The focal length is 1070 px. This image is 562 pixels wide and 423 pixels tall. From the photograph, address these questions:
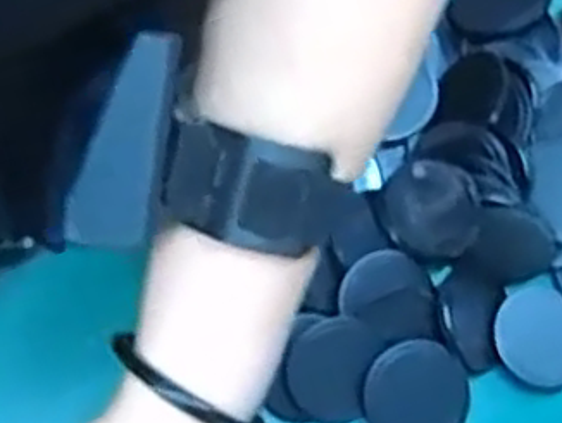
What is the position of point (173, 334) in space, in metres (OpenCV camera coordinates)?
(-0.035, 0.040, 0.350)

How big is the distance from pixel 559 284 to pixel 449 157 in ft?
0.30

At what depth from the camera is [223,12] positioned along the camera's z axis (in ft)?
1.13

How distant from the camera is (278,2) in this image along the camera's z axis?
13.29 inches

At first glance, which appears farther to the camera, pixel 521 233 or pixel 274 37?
pixel 521 233

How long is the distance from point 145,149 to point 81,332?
22.2cm

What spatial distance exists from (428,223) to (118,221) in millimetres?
248

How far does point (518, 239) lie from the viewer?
1.770 ft

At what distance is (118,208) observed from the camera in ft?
1.08

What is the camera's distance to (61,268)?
1.763 feet

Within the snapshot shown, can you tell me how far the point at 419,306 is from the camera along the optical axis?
1.761ft

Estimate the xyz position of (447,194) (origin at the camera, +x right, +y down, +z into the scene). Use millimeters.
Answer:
(81, -8, 541)

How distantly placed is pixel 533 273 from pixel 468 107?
0.289 ft

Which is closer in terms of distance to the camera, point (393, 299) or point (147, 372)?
point (147, 372)

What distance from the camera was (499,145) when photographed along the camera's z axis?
53.7cm

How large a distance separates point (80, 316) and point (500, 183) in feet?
0.71

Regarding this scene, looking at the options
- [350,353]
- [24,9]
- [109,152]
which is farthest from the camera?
[350,353]

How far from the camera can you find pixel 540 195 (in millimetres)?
557

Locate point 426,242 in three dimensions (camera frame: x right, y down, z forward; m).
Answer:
(0.072, 0.016, 0.548)

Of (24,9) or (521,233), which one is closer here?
(24,9)

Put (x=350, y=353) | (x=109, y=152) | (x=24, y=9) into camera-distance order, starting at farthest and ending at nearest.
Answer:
(x=350, y=353)
(x=109, y=152)
(x=24, y=9)

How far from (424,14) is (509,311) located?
0.25m

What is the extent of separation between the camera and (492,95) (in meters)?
0.54
